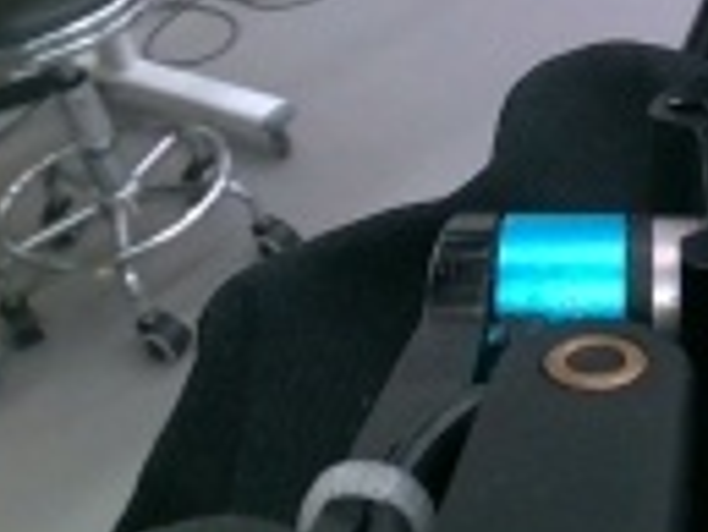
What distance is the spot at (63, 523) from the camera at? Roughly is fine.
152 centimetres.
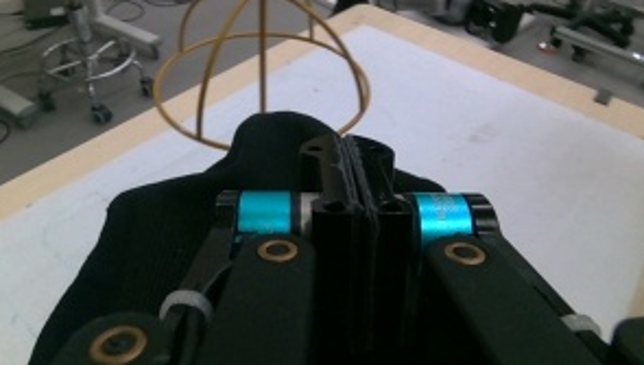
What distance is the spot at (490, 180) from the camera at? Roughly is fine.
56 centimetres.
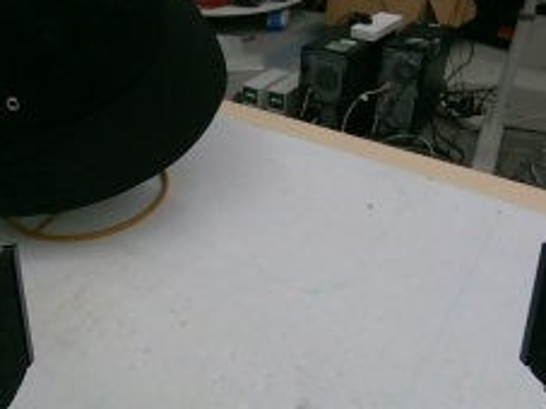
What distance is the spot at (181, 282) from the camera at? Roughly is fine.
39 centimetres.
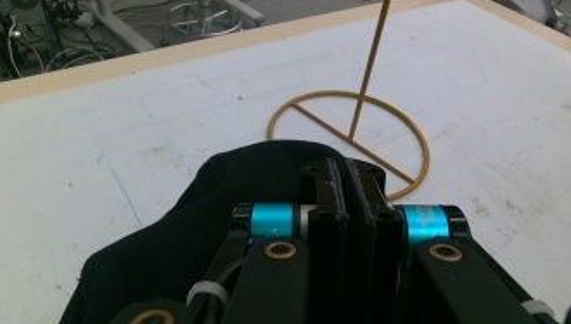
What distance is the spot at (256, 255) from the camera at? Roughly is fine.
7 centimetres.
